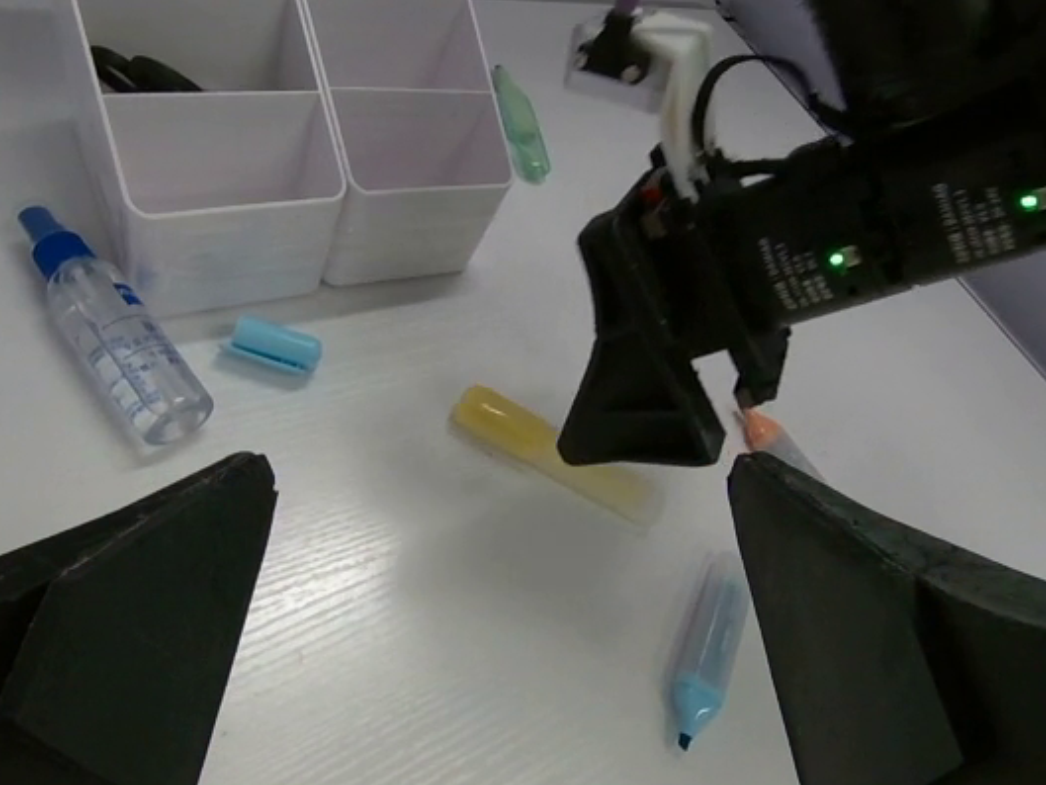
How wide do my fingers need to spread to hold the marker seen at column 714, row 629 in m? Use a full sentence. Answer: To grasp the marker seen at column 714, row 629, the gripper must open about 0.025 m.
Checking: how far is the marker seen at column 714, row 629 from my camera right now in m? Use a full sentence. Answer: The camera is separated from the marker seen at column 714, row 629 by 0.370 m.
